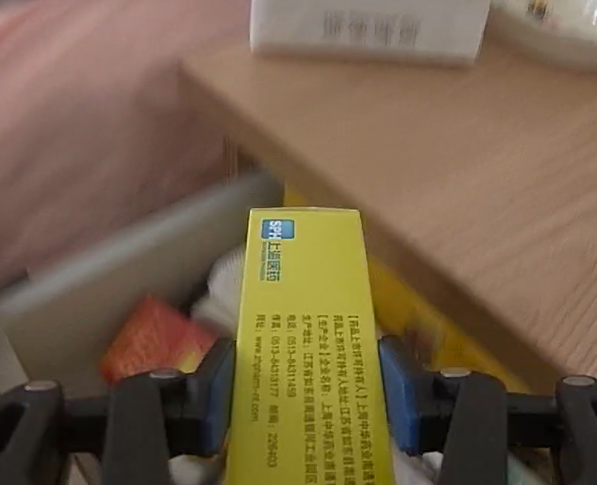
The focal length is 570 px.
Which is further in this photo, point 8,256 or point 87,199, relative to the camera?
point 87,199

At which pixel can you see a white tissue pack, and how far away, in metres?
(365, 1), 0.284 metres

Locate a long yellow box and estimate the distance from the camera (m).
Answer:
(303,321), 0.130 m

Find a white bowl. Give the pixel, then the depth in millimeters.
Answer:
[560,11], 390 millimeters

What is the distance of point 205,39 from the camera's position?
414 millimetres

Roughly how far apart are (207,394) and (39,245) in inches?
13.05

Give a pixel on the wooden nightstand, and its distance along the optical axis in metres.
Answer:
[560, 199], 0.243 metres

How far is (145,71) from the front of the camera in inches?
15.39

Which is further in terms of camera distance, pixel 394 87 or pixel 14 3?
pixel 14 3

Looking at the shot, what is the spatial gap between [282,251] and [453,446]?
0.269 ft

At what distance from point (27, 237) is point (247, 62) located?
0.203 m

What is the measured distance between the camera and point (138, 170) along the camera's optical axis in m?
0.417

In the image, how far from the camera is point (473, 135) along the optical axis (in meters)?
0.272

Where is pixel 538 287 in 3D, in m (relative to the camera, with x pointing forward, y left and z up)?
(0.207, -0.094, -0.018)

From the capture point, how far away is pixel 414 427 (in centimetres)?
9.3

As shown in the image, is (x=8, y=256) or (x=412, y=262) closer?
(x=412, y=262)

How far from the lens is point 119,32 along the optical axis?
1.259 ft

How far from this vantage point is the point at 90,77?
369mm

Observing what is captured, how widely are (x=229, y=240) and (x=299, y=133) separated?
0.352ft

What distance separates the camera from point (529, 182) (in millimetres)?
250

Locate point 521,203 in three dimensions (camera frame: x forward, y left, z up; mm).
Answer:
(240, -100, 17)
